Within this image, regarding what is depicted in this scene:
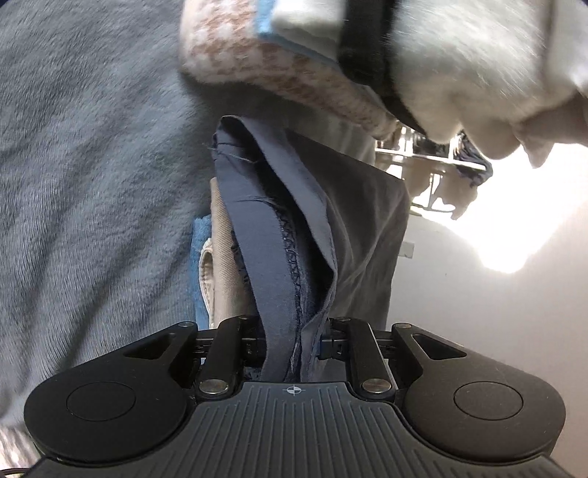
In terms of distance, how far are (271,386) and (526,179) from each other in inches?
44.08

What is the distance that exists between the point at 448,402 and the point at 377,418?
1.9 cm

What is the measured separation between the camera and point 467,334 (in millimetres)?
1052

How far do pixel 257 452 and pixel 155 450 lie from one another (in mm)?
21

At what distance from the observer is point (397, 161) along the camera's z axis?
3.529ft

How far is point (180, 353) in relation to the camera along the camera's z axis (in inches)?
2.94

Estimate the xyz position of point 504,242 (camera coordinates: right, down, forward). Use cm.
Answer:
(82.7, -0.1, 85.1)

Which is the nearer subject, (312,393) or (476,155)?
(312,393)

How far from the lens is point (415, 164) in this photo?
40.63 inches

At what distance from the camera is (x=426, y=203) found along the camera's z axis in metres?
1.052

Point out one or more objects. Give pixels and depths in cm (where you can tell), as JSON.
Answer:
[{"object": "beige garment", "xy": [224, 279]}, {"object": "folded dark navy garment", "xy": [353, 221]}, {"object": "blue cloth", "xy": [195, 257]}, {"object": "grey fleece blanket", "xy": [92, 184]}, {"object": "drying rack", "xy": [441, 173], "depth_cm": 96.4}]

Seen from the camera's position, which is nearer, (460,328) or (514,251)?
(514,251)

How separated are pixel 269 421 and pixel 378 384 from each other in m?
0.029

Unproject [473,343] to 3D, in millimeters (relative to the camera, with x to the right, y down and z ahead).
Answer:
(845, 481, 1036)

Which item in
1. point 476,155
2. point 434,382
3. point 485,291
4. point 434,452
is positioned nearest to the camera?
point 434,452

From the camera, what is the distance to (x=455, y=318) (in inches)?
42.60

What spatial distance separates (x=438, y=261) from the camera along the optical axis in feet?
3.538

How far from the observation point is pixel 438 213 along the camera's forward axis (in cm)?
102.5
